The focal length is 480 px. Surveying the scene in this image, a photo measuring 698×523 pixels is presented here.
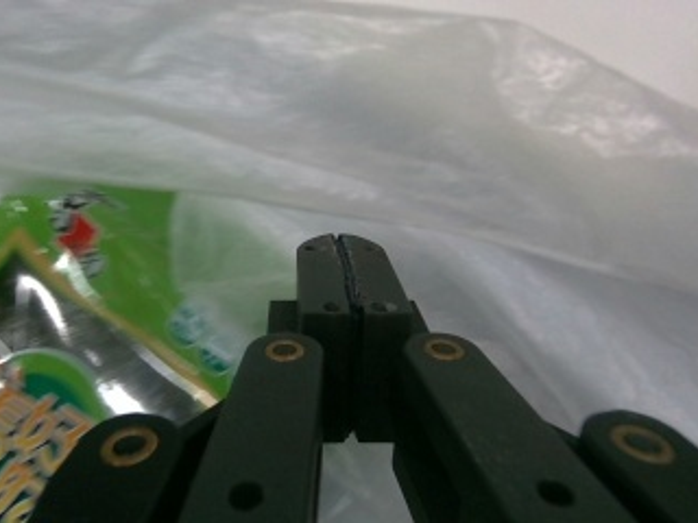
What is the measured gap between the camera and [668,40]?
0.435 feet

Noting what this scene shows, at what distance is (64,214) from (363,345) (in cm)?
9.1

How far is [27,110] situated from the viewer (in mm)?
158

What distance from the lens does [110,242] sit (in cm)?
11.5

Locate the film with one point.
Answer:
[459, 142]

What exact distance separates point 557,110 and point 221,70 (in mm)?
102

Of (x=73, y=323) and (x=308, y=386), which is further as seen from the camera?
(x=73, y=323)

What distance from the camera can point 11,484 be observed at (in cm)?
10.6

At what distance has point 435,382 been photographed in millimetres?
65

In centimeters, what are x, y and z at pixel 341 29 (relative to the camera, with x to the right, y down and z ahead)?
(-0.3, -7.3, 14.9)

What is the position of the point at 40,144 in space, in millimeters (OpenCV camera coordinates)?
(-104, -40, 151)

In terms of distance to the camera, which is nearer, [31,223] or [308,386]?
[308,386]

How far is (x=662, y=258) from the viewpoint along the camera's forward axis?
0.118 meters

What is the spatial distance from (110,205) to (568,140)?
4.75 inches

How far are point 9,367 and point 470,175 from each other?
0.130 m

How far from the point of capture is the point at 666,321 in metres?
0.116

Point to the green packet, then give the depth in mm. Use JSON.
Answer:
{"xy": [11, 382], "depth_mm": 113}

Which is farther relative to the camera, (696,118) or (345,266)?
(696,118)

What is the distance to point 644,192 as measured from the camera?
0.121 meters
